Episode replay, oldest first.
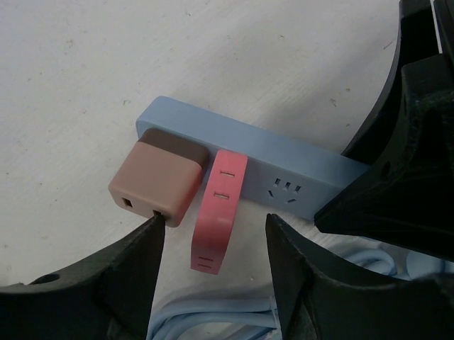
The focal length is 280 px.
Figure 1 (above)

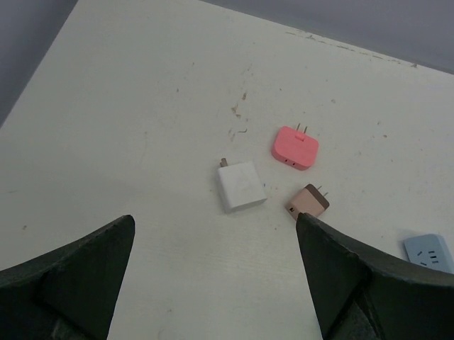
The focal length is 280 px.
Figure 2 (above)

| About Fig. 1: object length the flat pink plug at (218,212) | 0.068m |
